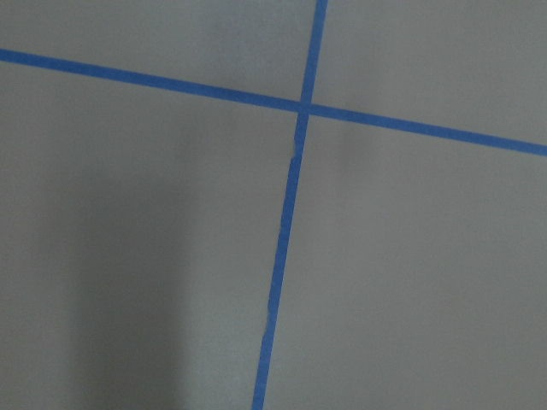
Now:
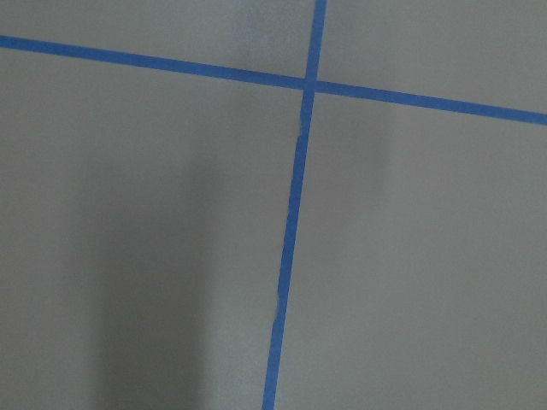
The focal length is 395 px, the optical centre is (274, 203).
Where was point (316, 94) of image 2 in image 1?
[311, 117]
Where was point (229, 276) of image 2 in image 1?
[221, 291]
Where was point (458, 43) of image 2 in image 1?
[447, 71]
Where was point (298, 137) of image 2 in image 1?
[292, 158]
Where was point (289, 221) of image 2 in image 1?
[280, 239]
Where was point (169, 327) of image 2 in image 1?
[162, 340]
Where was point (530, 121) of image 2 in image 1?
[512, 148]
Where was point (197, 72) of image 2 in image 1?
[195, 92]
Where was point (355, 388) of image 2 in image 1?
[340, 399]
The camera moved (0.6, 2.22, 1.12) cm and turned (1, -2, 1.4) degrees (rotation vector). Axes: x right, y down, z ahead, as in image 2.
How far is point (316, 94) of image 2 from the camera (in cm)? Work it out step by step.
In image 1: (311, 117)
Lens distortion: small
With the camera's turn undone = (311, 117) rotated by (-1, 2, -1.4) degrees = (323, 123)
Parallax in y = 123 - 94 = 29 px
Pixels from centre = 123 - 203 = -80 px
Depth = (focal length × move down - pixels from centre × move ahead) / parallax = (395 × 2.22 - (-80) × 1.12) / 29 = (876.9 - (-89.6)) / 29 = 966.5 / 29 = 33.3 cm
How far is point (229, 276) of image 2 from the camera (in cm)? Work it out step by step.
In image 1: (221, 291)
Lens distortion: small
With the camera's turn undone = (221, 291) rotated by (-1, 2, -1.4) degrees = (237, 299)
Parallax in y = 299 - 276 = 23 px
Pixels from centre = 299 - 203 = 96 px
Depth = (focal length × move down - pixels from centre × move ahead) / parallax = (395 × 2.22 - 96 × 1.12) / 23 = (876.9 - 107.52) / 23 = 769.38 / 23 = 33.5 cm
